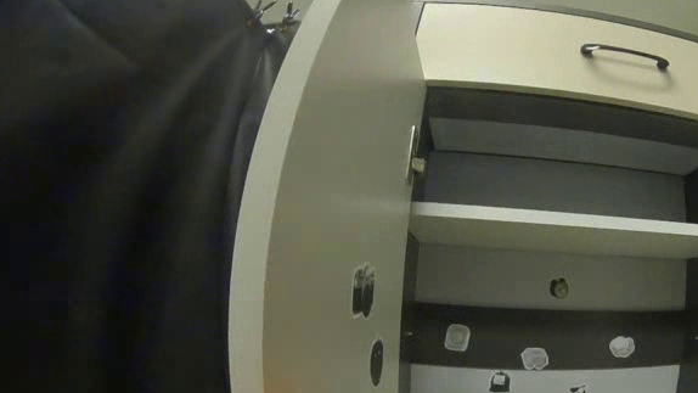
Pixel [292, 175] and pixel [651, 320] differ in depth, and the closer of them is pixel [292, 175].
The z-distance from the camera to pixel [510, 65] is 424 millimeters.
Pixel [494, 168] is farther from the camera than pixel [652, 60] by 305 millimeters.
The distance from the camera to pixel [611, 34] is 394 millimeters.
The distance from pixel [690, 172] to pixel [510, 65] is 452 millimeters.
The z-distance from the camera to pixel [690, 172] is 511 millimeters.
